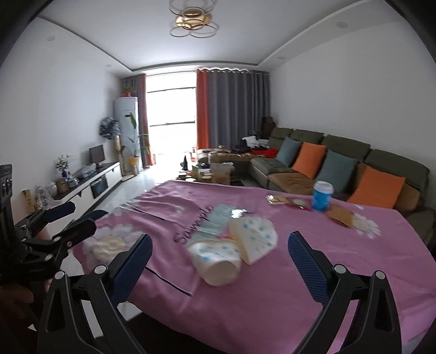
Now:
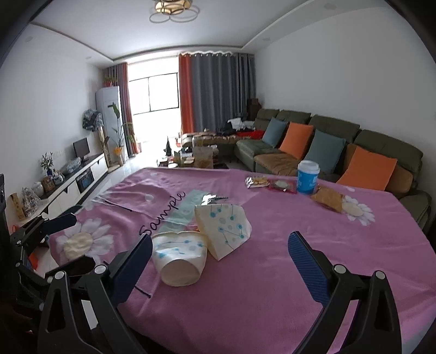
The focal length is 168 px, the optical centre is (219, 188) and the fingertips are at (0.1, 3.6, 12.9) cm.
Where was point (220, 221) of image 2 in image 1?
[251, 231]
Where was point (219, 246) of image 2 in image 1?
[251, 253]
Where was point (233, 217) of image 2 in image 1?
[263, 229]
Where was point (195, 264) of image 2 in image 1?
[236, 266]
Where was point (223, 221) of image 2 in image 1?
[254, 232]
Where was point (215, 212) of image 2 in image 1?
[248, 224]
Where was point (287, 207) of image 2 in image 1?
[304, 222]
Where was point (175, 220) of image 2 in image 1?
[207, 230]
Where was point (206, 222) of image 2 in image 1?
[240, 232]
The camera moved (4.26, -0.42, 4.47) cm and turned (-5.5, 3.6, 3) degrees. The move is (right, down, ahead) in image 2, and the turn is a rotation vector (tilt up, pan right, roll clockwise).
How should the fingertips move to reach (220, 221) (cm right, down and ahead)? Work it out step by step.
In image 1: (251, 231)
Lens distortion: too large to triangulate
Estimated depth ≈ 26.1 cm
Right of the camera = (x − centre x) × depth ÷ focal length = (220 − 219) × 26.1 ÷ 168 = 0.2 cm
Down from the camera = (y − centre y) × depth ÷ focal length = (221 − 188) × 26.1 ÷ 168 = 5.1 cm
From the fingertips = (right, down, depth) − fingertips = (0.2, 5.1, 26.1) − (0.1, 3.6, 12.9) = (0.1, 1.5, 13.2) cm
Is that point where the fingertips would close? no
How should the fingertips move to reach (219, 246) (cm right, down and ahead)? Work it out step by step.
In image 1: (251, 253)
Lens distortion: too large to triangulate
Estimated depth ≈ 23.6 cm
Right of the camera ≈ 0.0 cm
Down from the camera ≈ 8.6 cm
From the fingertips = (right, down, depth) − fingertips = (0.0, 8.6, 23.6) − (0.1, 3.6, 12.9) = (-0.1, 5.0, 10.7) cm
Is that point where the fingertips would close? no
